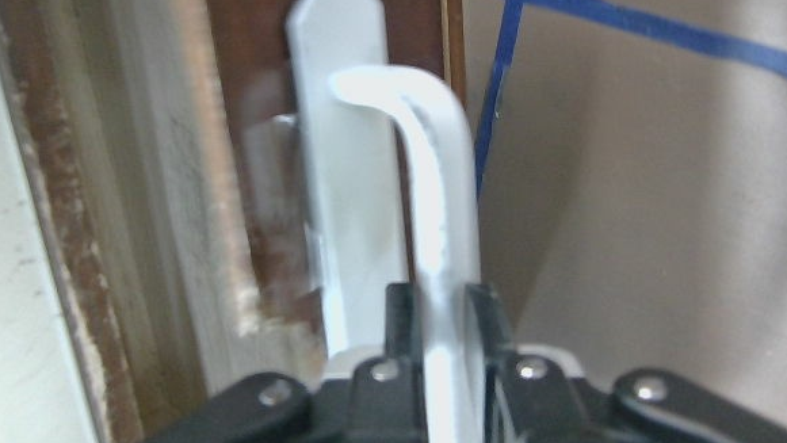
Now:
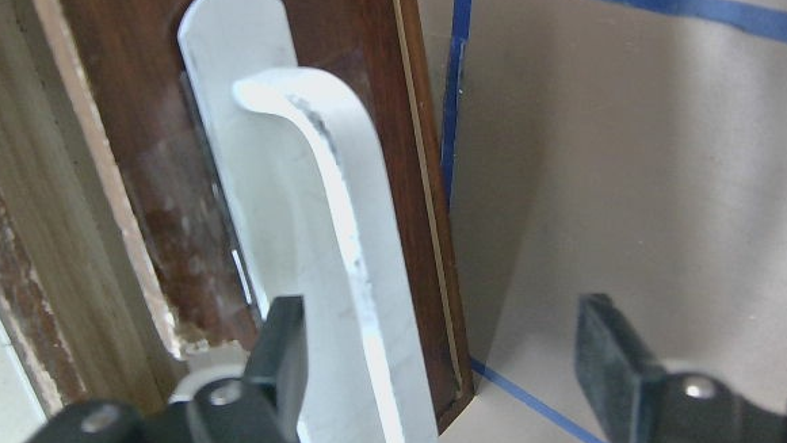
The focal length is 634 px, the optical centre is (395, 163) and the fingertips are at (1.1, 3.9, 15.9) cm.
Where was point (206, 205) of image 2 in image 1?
[297, 187]
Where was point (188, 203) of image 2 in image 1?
[281, 184]
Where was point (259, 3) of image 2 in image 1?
[364, 2]
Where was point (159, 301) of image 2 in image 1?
[244, 275]
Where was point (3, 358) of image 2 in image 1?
[52, 328]
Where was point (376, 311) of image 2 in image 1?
[451, 303]
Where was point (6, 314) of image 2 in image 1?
[64, 284]
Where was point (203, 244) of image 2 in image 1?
[289, 224]
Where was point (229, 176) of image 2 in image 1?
[322, 162]
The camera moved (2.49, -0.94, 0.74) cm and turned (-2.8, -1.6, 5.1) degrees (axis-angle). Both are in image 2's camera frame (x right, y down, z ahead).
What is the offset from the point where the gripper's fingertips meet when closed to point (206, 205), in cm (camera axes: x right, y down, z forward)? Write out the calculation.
In image 1: (297, 187)
Lens distortion: small
With the camera's turn undone = (297, 187) rotated by (2.8, 1.6, -5.1) degrees = (316, 164)
Disparity in x = 316 - 206 = 110 px
Pixels from centre = 316 - 395 = -79 px
Depth = (focal length * move right - pixels from centre * move ahead) / disparity = (634 * 2.49 - (-79) * 0.74) / 110 = (1578.66 - (-58.46)) / 110 = 1637.12 / 110 = 14.9 cm
Right of the camera = (x - centre x) * depth / focal length = (206 - 395) * 14.9 / 634 = -4.4 cm
Down from the camera = (y - centre y) * depth / focal length = (205 - 163) * 14.9 / 634 = 1.0 cm
Offset = (right, down, depth) - fingertips = (-4.4, 1.0, 14.9) - (1.1, 3.9, 15.9) = (-5.5, -2.9, -1.0) cm
Is that point where the fingertips would close? no
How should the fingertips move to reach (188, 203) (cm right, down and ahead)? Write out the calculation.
In image 1: (281, 184)
Lens distortion: small
With the camera's turn undone = (281, 184) rotated by (2.8, 1.6, -5.1) degrees = (300, 162)
Disparity in x = 300 - 188 = 112 px
Pixels from centre = 300 - 395 = -95 px
Depth = (focal length * move right - pixels from centre * move ahead) / disparity = (634 * 2.49 - (-95) * 0.74) / 112 = (1578.66 - (-70.3)) / 112 = 1648.96 / 112 = 14.7 cm
Right of the camera = (x - centre x) * depth / focal length = (188 - 395) * 14.7 / 634 = -4.8 cm
Down from the camera = (y - centre y) * depth / focal length = (203 - 163) * 14.7 / 634 = 0.9 cm
Offset = (right, down, depth) - fingertips = (-4.8, 0.9, 14.7) - (1.1, 3.9, 15.9) = (-5.9, -3.0, -1.2) cm
Is that point where the fingertips would close? no
